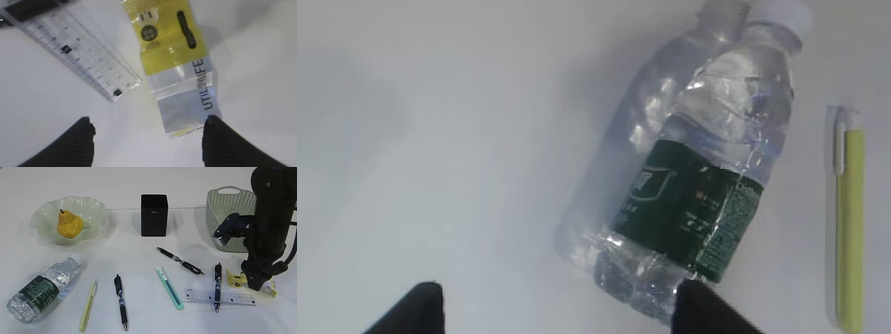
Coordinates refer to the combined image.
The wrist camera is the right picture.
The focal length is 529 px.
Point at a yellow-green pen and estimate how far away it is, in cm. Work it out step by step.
Pixel: (848, 223)
Endpoints: (845, 104), (845, 333)
Apparent span = 333 - 104 = 229 px
Physical span ≈ 13.3 cm
Depth = focal length × physical span / apparent span = 529 × 13.3 / 229 = 30.7 cm
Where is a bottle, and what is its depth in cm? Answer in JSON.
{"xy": [705, 175], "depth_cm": 25.2}
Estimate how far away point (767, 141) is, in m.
0.258
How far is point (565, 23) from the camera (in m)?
0.307
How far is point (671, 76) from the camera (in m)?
0.310
